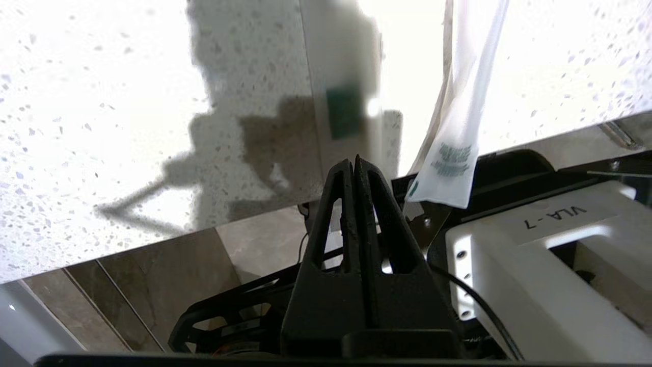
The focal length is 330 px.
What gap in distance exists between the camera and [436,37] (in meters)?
0.173

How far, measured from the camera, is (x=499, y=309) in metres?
0.317

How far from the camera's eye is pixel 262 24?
159mm

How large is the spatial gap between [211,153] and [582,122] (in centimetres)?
22.7

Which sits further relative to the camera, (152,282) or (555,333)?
(152,282)

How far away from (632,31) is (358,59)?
0.508 feet

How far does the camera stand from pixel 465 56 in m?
0.166

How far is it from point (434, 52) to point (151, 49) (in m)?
0.142

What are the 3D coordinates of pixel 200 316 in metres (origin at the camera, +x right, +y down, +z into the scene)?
(-0.130, 0.131, 0.336)

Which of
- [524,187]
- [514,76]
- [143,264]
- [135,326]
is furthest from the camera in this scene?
[143,264]

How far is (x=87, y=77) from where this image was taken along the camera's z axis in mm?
158

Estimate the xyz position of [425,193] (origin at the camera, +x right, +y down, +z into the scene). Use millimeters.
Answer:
(56, 4, 193)

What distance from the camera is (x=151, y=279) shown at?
70.7 centimetres

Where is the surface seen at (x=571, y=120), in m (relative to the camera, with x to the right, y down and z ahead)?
(0.151, -0.042, 0.206)

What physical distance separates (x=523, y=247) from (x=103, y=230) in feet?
1.085

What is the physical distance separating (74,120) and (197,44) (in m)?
0.074

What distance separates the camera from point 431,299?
7.8 cm

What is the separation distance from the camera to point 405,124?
193mm

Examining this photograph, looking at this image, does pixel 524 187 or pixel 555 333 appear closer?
pixel 555 333

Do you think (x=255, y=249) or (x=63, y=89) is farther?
(x=255, y=249)

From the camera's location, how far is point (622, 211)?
309 mm

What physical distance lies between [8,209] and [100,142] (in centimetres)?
6.8

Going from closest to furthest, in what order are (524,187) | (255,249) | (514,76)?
1. (514,76)
2. (524,187)
3. (255,249)
